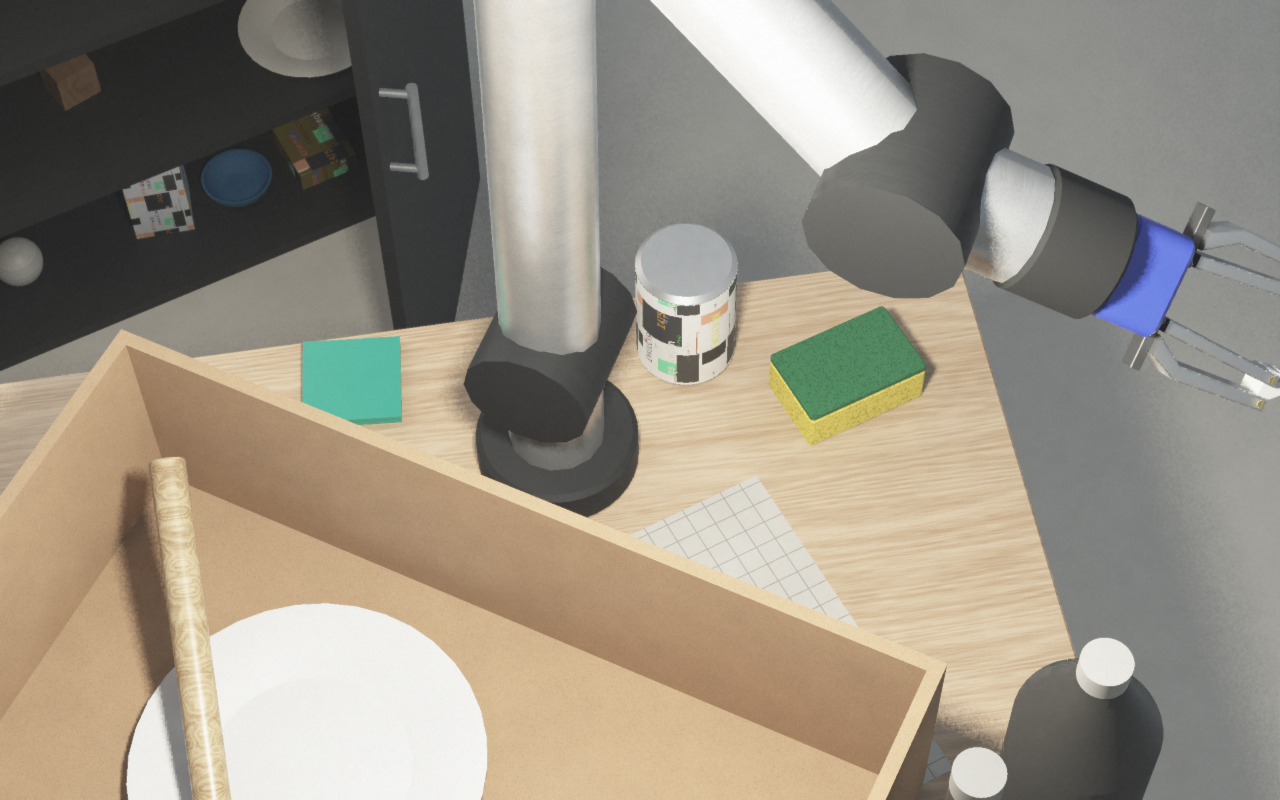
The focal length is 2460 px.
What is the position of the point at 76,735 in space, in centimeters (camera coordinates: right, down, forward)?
(-38.6, 23.0, 168.3)

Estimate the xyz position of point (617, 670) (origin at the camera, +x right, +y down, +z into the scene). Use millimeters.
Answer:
(-16, 188, 1707)

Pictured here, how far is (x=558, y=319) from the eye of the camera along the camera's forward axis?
1609 millimetres

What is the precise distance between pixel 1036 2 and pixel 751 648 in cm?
170.8

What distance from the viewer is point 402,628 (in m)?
1.708

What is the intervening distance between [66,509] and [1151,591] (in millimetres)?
1355

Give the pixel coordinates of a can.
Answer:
(685, 303)

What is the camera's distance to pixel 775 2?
1.268m

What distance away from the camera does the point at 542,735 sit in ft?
5.512

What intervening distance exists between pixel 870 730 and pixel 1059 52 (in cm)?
163.2

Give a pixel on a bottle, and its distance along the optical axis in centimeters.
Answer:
(1083, 730), 138.4 centimeters

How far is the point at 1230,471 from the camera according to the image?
8.925 feet

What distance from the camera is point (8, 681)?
5.512ft

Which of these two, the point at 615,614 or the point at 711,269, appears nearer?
the point at 615,614

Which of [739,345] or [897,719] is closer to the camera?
[897,719]

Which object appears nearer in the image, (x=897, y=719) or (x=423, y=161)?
(x=897, y=719)

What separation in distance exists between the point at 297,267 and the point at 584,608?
1.314 m

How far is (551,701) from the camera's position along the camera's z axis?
66.71 inches

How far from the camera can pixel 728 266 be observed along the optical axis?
1.768 m
